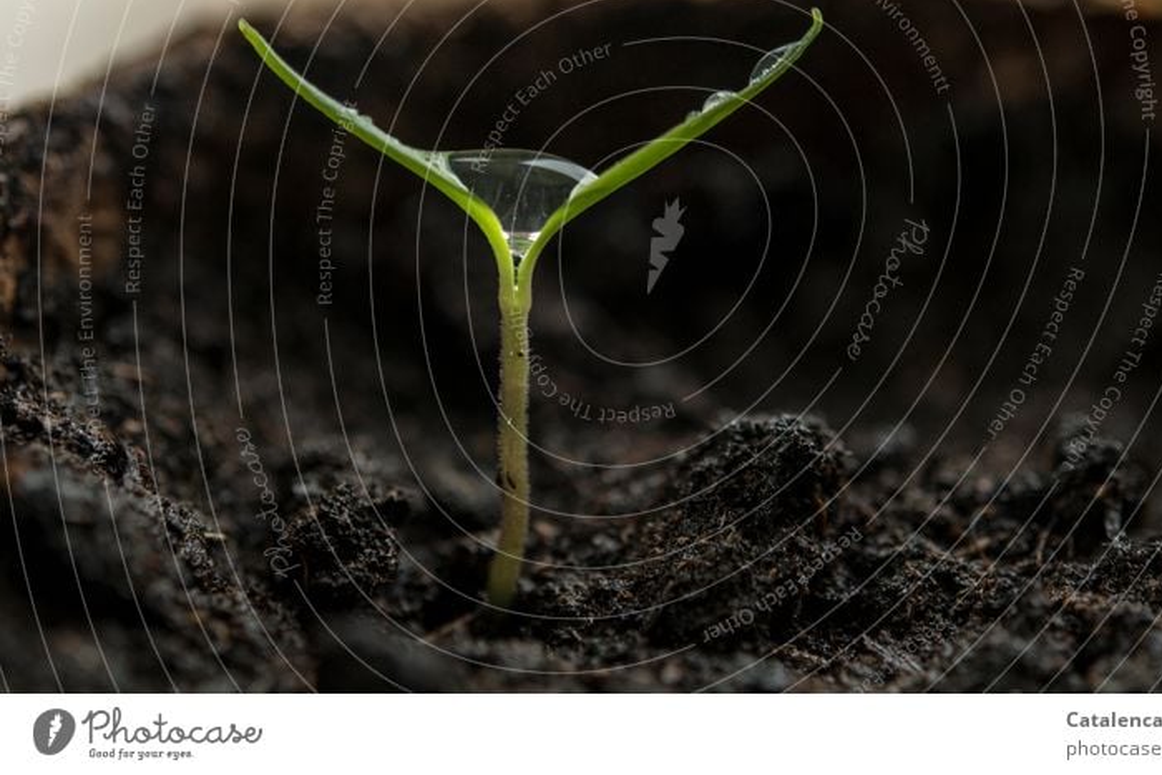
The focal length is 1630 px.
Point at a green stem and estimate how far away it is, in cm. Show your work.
Position in the image: (512, 437)
Opposite edges: (508, 264), (508, 606)
Apparent size = 606 − 264 = 342 px
Real size ≈ 2.1 cm
Distance from the camera = focal length × real size / apparent size = 1630 × 2.1 / 342 = 10.0 cm
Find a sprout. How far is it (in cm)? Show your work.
Position in the image: (518, 239)
Opposite edges: (488, 598), (538, 155)
Apparent size = √((538 − 488)² + (598 − 155)²) = 446 px
Real size ≈ 2.7 cm
Distance from the camera = focal length × real size / apparent size = 1630 × 2.7 / 446 = 9.9 cm
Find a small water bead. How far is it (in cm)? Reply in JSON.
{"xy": [518, 188], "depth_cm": 10.0}
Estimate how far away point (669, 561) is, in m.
0.110
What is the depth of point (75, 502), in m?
0.099
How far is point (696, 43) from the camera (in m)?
0.135
